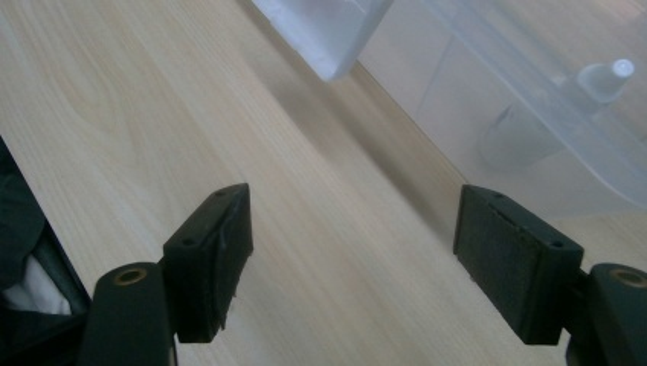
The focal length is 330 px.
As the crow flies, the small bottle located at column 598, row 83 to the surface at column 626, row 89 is 11.7 cm.
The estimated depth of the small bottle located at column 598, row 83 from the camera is 11.7 cm.
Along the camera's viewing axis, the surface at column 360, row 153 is 19.9 cm out.
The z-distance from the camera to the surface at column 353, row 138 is 20.0 cm.
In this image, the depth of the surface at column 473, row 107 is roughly 17.3 cm.
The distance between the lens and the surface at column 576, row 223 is 18.5 cm.
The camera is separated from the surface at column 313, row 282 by 18.7 cm.
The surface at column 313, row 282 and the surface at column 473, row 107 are 12.8 cm apart.
